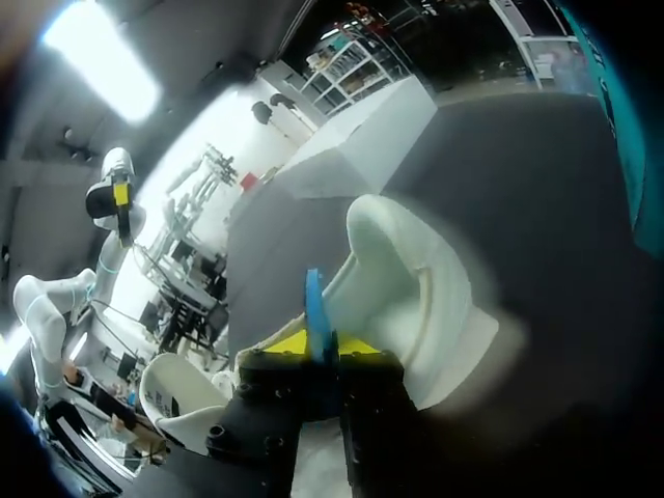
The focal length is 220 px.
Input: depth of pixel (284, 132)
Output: 4.27 m
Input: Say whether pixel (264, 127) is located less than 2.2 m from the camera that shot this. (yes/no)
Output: no
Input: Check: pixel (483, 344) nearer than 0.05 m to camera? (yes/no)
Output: no
